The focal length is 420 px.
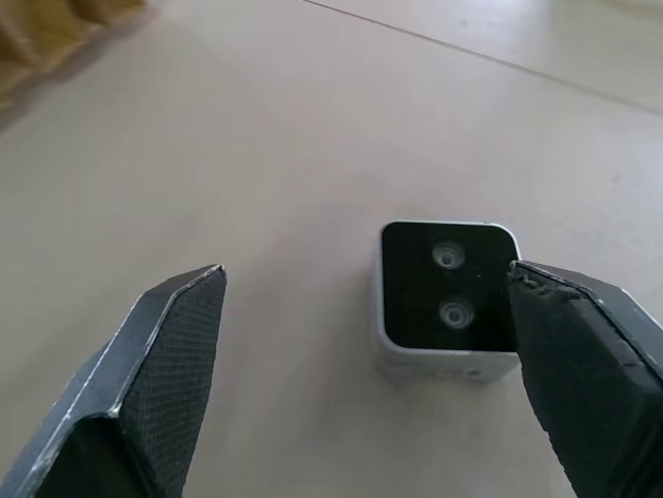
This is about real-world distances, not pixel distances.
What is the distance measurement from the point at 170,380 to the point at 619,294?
7.8cm

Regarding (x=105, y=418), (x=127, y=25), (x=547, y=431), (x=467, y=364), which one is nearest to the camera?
(x=105, y=418)

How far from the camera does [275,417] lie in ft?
0.37

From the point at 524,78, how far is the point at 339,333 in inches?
7.09

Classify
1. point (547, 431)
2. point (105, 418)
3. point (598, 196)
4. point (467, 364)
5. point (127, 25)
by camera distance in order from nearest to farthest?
point (105, 418), point (547, 431), point (467, 364), point (598, 196), point (127, 25)

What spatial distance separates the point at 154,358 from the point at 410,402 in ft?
0.28

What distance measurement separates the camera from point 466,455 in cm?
11.2

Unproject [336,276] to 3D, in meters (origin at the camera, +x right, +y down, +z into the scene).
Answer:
(0.002, 0.010, 0.147)

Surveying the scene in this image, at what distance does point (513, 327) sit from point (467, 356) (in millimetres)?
15

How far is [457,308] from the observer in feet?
0.37

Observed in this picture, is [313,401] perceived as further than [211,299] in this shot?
Yes

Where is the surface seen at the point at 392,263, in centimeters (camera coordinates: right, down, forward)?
(1.8, 0.4, 12.2)

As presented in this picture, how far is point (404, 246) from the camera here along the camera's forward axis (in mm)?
125

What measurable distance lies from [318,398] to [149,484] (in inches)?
2.60

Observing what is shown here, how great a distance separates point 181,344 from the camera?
0.07m

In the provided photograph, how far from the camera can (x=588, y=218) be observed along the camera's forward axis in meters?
0.17

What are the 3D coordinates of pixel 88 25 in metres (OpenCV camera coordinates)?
(-0.118, -0.108, 0.199)

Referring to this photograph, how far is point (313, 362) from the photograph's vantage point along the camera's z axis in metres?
0.13

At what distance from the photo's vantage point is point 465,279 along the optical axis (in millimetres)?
119

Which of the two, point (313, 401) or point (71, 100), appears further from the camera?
point (71, 100)

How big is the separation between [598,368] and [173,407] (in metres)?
0.07

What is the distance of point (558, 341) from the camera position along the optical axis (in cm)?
7.6
